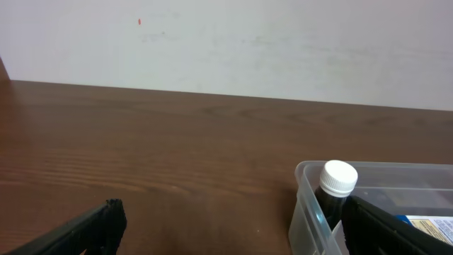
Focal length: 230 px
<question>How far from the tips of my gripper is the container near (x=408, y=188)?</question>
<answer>278 millimeters</answer>
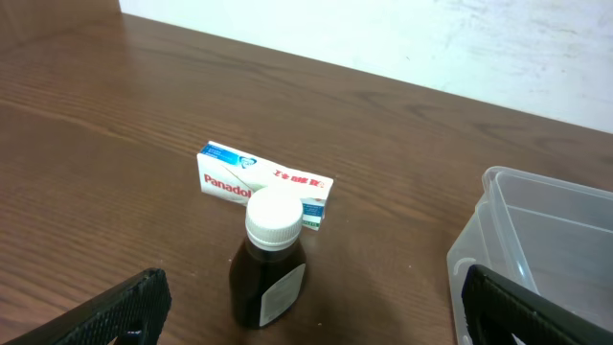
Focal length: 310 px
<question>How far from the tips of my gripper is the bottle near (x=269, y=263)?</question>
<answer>80 millimeters</answer>
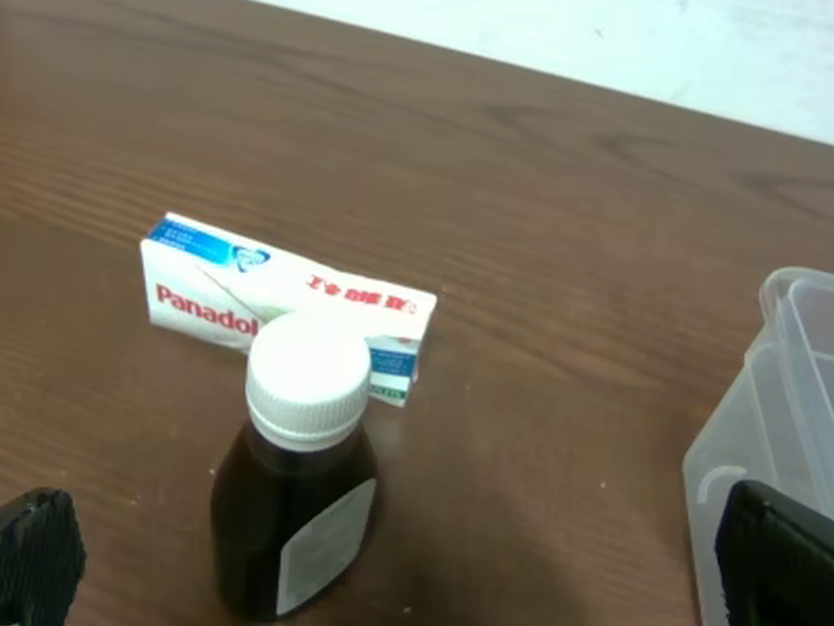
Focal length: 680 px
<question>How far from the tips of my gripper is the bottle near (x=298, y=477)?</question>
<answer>80 millimeters</answer>
